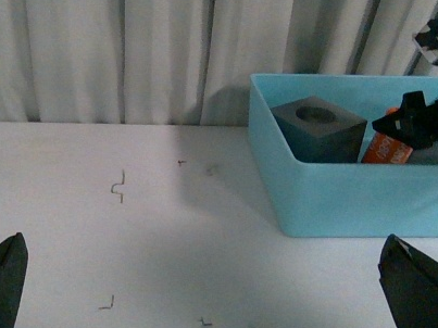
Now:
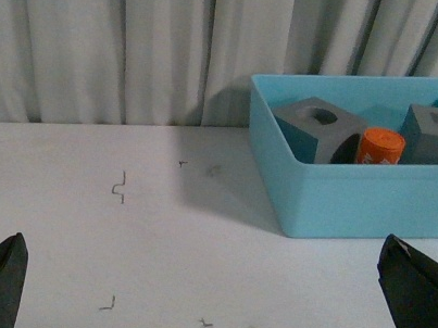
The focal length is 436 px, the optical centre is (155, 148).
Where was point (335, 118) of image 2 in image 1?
[334, 117]
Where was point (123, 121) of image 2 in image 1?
[122, 120]
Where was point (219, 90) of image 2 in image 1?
[218, 89]
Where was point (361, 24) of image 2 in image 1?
[360, 23]
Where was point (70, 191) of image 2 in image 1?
[69, 191]
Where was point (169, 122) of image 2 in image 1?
[168, 121]
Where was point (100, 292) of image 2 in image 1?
[99, 292]
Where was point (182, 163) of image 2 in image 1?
[181, 162]
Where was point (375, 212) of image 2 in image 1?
[375, 211]
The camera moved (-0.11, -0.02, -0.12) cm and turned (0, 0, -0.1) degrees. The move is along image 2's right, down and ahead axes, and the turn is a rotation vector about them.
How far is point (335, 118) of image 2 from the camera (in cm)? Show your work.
Match in image 1: (334, 117)
Lens distortion: small
Corrected for the turn = (334, 117) rotated by (0, 0, 0.1) degrees = (334, 117)
Parallax in x = 334 - 335 = -1 px, too small to triangulate
Estimated depth ≈ 54.3 cm
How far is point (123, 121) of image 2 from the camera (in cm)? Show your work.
Match in image 1: (122, 120)
Lens distortion: small
Corrected for the turn = (122, 120) rotated by (0, 0, 0.1) degrees = (122, 120)
Parallax in x = 122 - 123 = -1 px, too small to triangulate
Estimated depth ≈ 69.3 cm
